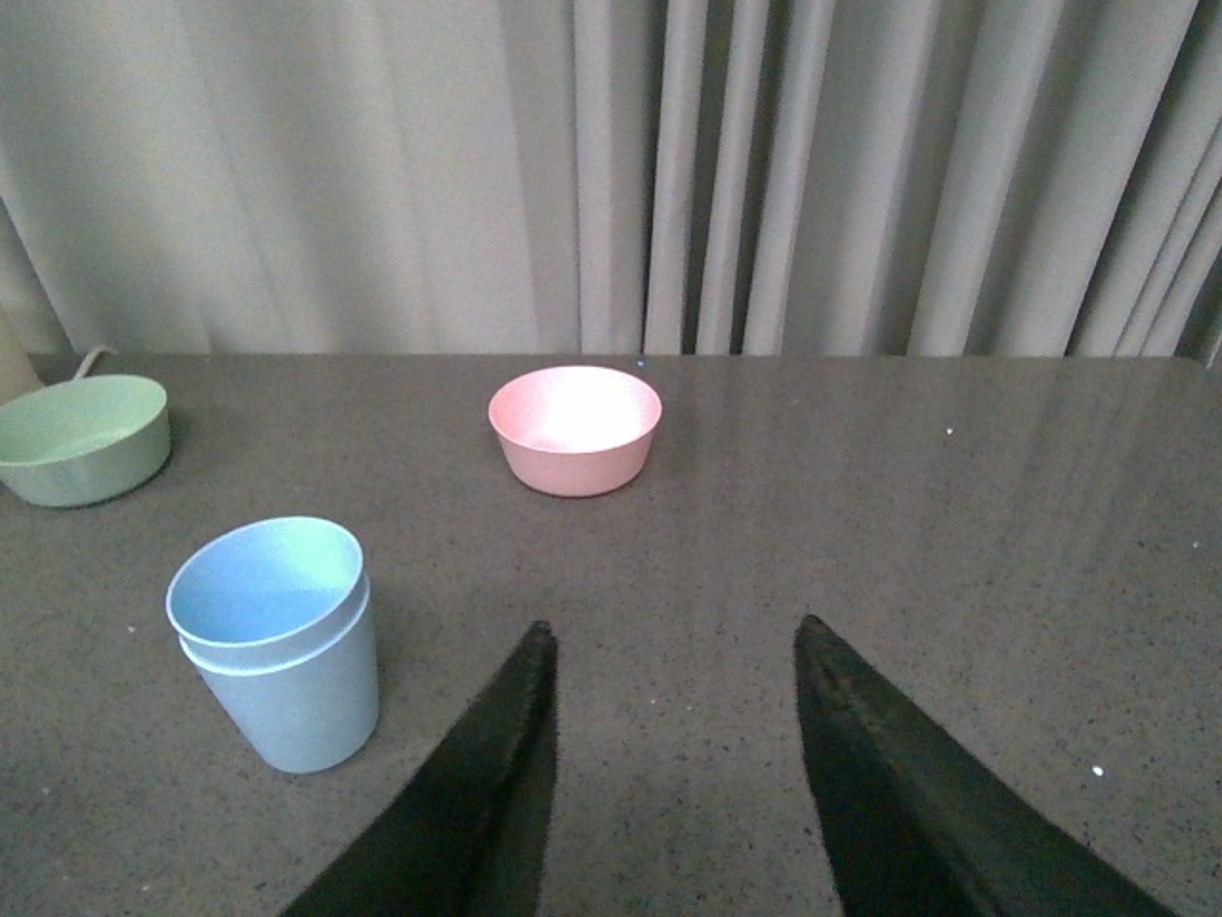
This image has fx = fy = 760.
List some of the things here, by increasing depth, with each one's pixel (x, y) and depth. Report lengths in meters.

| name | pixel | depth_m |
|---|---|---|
| light blue cup | [273, 616] | 0.355 |
| light green bowl | [79, 442] | 0.584 |
| pink bowl | [562, 430] | 0.591 |
| white curtain | [564, 176] | 0.622 |

